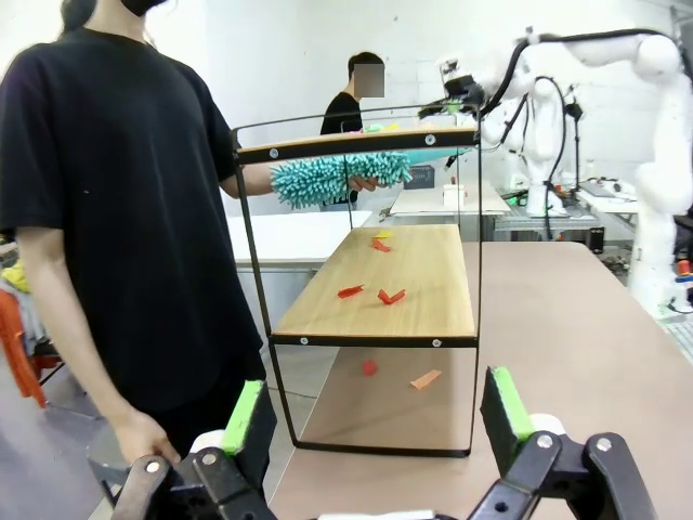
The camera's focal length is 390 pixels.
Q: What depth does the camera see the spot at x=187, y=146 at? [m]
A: approx. 0.544 m
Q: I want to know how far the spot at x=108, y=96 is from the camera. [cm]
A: approx. 40.2 cm
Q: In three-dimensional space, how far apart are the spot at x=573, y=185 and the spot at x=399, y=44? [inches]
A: approx. 76.7 in
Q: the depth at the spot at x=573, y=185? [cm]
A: approx. 216.9 cm
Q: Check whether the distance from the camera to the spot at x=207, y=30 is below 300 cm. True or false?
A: true
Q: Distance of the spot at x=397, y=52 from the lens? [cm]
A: approx. 301.7 cm
